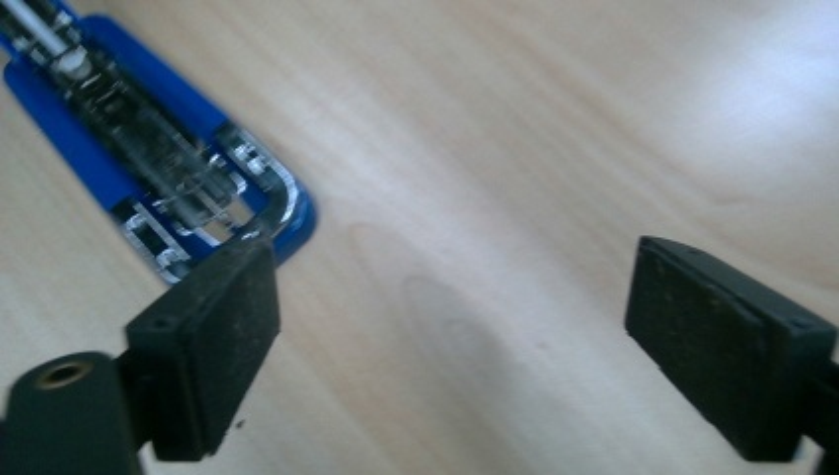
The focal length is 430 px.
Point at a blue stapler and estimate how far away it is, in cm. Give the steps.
Location: (192, 187)
Edge pixels: (85, 183), (191, 85)
Span in pixels = √((191 − 85)² + (183 − 85)²) = 144 px
Physical span ≈ 5.3 cm
Depth = focal length × physical span ÷ span in pixels = 430 × 5.3 ÷ 144 = 15.8 cm
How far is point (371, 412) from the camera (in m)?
0.145
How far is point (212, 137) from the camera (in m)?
0.158
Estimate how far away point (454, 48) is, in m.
0.196
